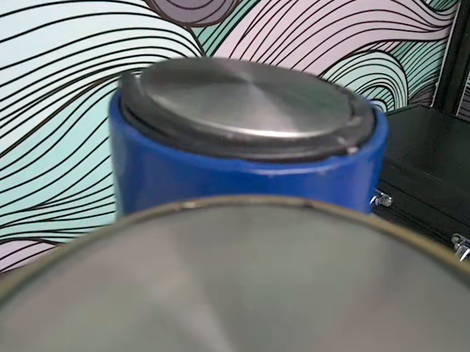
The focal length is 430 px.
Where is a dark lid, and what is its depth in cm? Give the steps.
Position in the image: (215, 107)
Edge pixels: (121, 97), (374, 122)
Apparent size = sqrt((374 - 121)^2 + (122 - 97)^2) = 254 px
Actual size ≈ 5.4 cm
Distance = focal length * actual size / apparent size = 430 * 5.4 / 254 = 9.1 cm
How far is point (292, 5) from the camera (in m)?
0.479
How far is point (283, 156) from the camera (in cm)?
7.7
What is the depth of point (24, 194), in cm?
38.9
